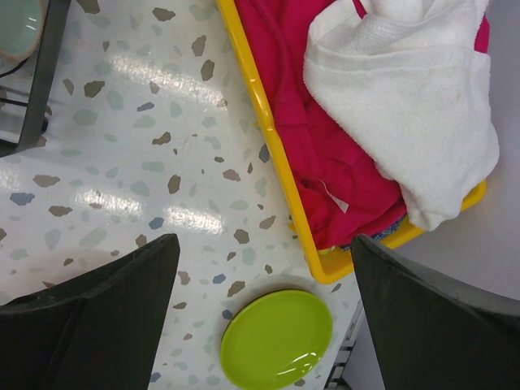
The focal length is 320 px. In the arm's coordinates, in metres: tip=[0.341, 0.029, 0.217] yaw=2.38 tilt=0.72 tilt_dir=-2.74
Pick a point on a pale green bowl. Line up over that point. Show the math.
Pale green bowl: at (22, 16)
Going straight down, the gripper lands at: (201, 175)
Gap right in the image ≈ -0.117 m
Gap up in the image ≈ 0.119 m
Image right, in the arm's axes = (cos(yaw), sin(yaw)) = (cos(2.38), sin(2.38)) = (-0.724, 0.690)
Image up, in the arm's axes = (-sin(yaw), cos(yaw)) = (-0.690, -0.724)
Move = gap right × image right + gap up × image up = -0.117 × (-0.724, 0.690) + 0.119 × (-0.690, -0.724) = (0.003, -0.167) m
New position = tip + move = (0.341, 0.029) + (0.003, -0.167) = (0.344, -0.138) m
Distance to move = √(0.003² + (-0.167)²) = 0.167 m
Lined up before the move (within 0.02 m)? 0.167 ≥ 0.02, so no
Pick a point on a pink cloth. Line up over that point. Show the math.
Pink cloth: at (327, 162)
Going straight down, the gripper lands at: (201, 175)
Gap right in the image ≈ 0.114 m
Gap up in the image ≈ 0.016 m
Image right, in the arm's axes = (cos(yaw), sin(yaw)) = (cos(2.38), sin(2.38)) = (-0.724, 0.690)
Image up, in the arm's axes = (-sin(yaw), cos(yaw)) = (-0.690, -0.724)
Move = gap right × image right + gap up × image up = 0.114 × (-0.724, 0.690) + 0.016 × (-0.690, -0.724) = (-0.094, 0.067) m
New position = tip + move = (0.341, 0.029) + (-0.094, 0.067) = (0.247, 0.096) m
Distance to move = √((-0.094)² + 0.067²) = 0.115 m
Lined up before the move (within 0.02 m)? 0.115 ≥ 0.02, so no
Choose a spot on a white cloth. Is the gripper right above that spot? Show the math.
White cloth: at (400, 76)
Going straight down, the gripper lands at: (201, 175)
Gap right in the image ≈ 0.153 m
Gap up in the image ≈ 0.092 m
Image right, in the arm's axes = (cos(yaw), sin(yaw)) = (cos(2.38), sin(2.38)) = (-0.724, 0.690)
Image up, in the arm's axes = (-sin(yaw), cos(yaw)) = (-0.690, -0.724)
Move = gap right × image right + gap up × image up = 0.153 × (-0.724, 0.690) + 0.092 × (-0.690, -0.724) = (-0.174, 0.039) m
New position = tip + move = (0.341, 0.029) + (-0.174, 0.039) = (0.167, 0.068) m
Distance to move = √((-0.174)² + 0.039²) = 0.178 m
Lined up (within 0.02 m)? 0.178 ≥ 0.02, so no
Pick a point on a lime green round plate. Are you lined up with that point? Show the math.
Lime green round plate: at (277, 339)
Going straight down, the gripper lands at: (201, 175)
Gap right in the image ≈ 0.085 m
Gap up in the image ≈ -0.218 m
Image right, in the arm's axes = (cos(yaw), sin(yaw)) = (cos(2.38), sin(2.38)) = (-0.724, 0.690)
Image up, in the arm's axes = (-sin(yaw), cos(yaw)) = (-0.690, -0.724)
Move = gap right × image right + gap up × image up = 0.085 × (-0.724, 0.690) + (-0.218) × (-0.690, -0.724) = (0.089, 0.216) m
New position = tip + move = (0.341, 0.029) + (0.089, 0.216) = (0.430, 0.245) m
Distance to move = √(0.089² + 0.216²) = 0.234 m
Lined up (within 0.02 m)? 0.234 ≥ 0.02, so no
